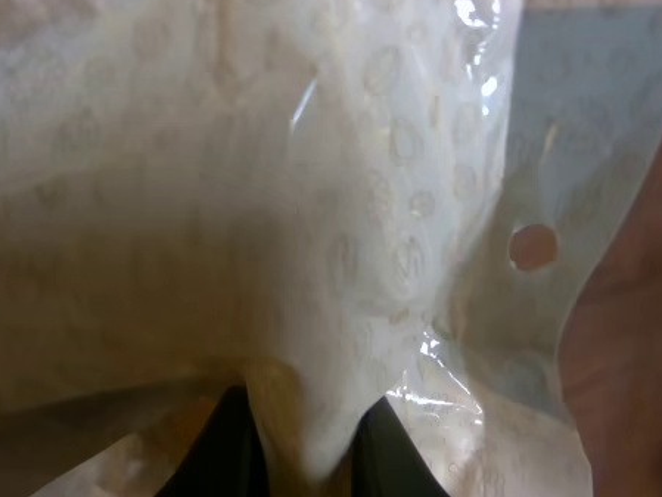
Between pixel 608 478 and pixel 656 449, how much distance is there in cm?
7.2

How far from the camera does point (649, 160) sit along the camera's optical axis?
0.58 meters

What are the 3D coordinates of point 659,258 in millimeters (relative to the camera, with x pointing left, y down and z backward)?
(-381, 12, -583)

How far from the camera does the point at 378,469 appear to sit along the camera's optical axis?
0.209 ft

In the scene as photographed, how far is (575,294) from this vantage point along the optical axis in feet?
1.78

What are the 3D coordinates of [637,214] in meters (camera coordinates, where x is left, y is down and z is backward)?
(-0.354, -0.039, -0.579)

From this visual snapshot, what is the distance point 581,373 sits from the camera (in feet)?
1.77

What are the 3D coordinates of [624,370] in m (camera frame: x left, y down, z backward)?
(-0.326, 0.137, -0.557)

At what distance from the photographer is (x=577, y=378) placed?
53.9 cm

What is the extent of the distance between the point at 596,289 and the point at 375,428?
558 millimetres

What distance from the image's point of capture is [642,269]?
575 mm

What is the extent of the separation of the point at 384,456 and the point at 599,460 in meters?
0.58

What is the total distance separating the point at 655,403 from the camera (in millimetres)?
566

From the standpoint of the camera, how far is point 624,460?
548 mm

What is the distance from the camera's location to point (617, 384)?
21.77 inches
